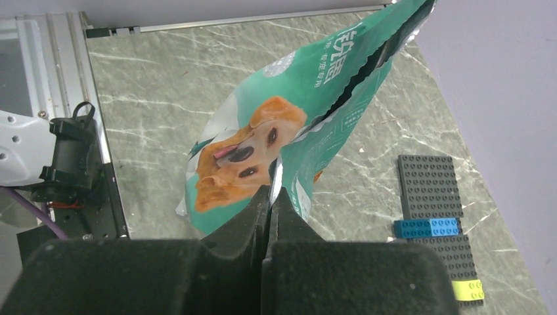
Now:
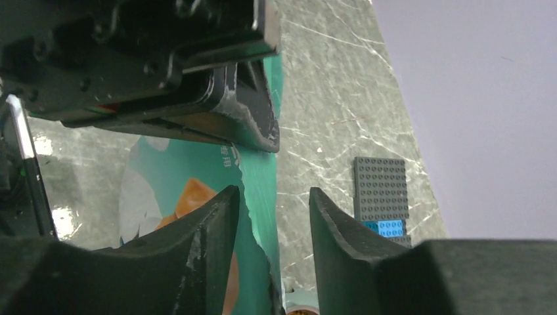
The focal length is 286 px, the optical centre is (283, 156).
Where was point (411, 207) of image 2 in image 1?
[465, 206]
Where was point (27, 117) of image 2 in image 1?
[105, 129]
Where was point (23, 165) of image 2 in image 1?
[103, 168]
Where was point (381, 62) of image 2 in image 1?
[416, 64]
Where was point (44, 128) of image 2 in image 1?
[118, 137]
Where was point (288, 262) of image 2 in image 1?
hidden
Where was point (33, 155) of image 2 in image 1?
[110, 160]
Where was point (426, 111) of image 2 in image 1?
[470, 107]
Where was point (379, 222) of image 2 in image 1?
[431, 219]
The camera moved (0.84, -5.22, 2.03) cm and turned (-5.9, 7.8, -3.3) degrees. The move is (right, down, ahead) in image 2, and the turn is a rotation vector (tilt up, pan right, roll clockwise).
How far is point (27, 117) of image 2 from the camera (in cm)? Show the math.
Match in image 1: (105, 129)
Lens distortion: small
With the camera's turn undone = (105, 129) rotated by (5.9, -7.8, 3.3) degrees = (45, 82)
Disparity in y = 82 − 117 = -35 px
Pixels from centre = 82 − 156 = -74 px
Depth = (focal length × move down − pixels from centre × move ahead) ÷ disparity = (286 × (-5.22) − (-74) × 2.03) ÷ (-35) = (-1492.92 − (-150.22)) ÷ (-35) = -1342.7 ÷ (-35) = 38.4 cm
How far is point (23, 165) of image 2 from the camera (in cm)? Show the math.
Match in image 1: (103, 168)
Lens distortion: small
With the camera's turn undone = (103, 168) rotated by (5.9, -7.8, 3.3) degrees = (43, 125)
Disparity in y = 125 − 165 = -40 px
Pixels from centre = 125 − 156 = -31 px
Depth = (focal length × move down − pixels from centre × move ahead) ÷ disparity = (286 × (-5.22) − (-31) × 2.03) ÷ (-40) = (-1492.92 − (-62.93)) ÷ (-40) = -1429.99 ÷ (-40) = 35.7 cm
